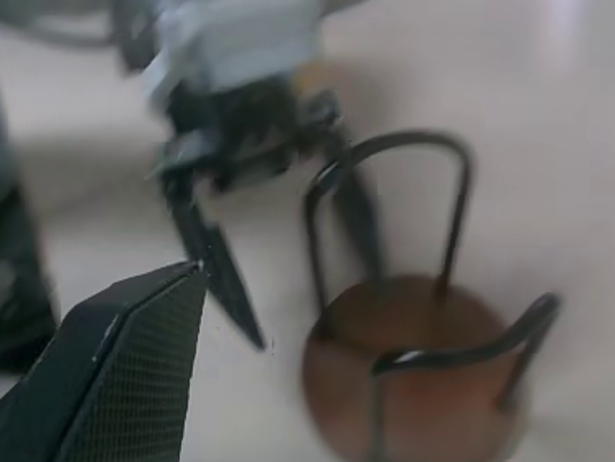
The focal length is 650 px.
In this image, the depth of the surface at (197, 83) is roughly 24 centimeters.
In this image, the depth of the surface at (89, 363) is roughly 7 centimeters.
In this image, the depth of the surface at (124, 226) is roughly 37 centimeters.
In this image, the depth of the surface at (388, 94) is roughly 39 centimeters.
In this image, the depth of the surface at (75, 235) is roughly 37 centimeters.
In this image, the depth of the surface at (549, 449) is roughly 28 centimeters.
